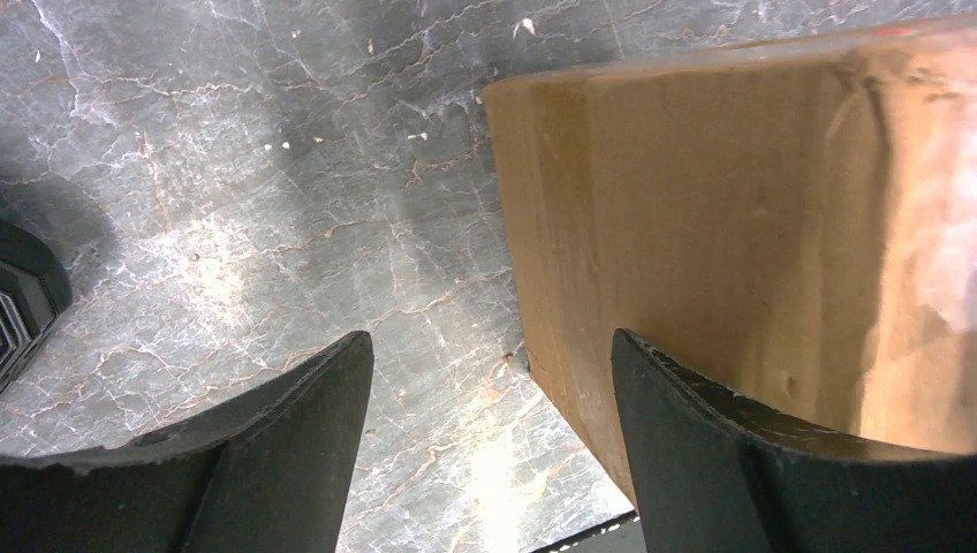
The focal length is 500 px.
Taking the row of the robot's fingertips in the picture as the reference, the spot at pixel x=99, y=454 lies below it.
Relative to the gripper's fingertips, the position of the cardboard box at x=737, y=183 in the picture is higher.
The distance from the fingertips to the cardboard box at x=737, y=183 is 0.080 m.
